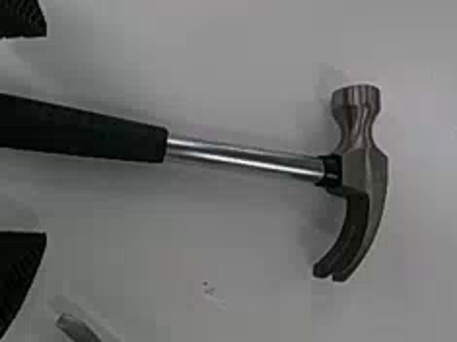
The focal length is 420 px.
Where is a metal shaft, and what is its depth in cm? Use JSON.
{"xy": [189, 150], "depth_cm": 19.4}
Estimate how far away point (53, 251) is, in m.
0.182
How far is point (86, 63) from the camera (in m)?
0.201
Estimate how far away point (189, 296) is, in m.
0.194
